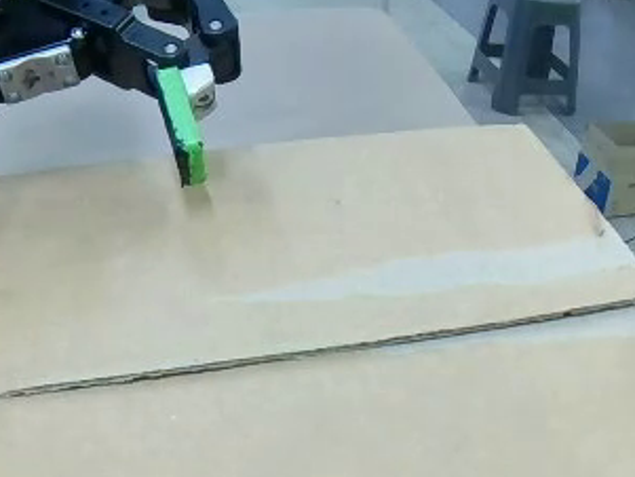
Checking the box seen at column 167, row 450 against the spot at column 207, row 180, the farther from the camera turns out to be the spot at column 207, row 180.
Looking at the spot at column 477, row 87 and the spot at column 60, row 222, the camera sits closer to the spot at column 60, row 222.
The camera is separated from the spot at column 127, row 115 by 55 centimetres.
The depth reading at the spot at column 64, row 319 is 21 centimetres.
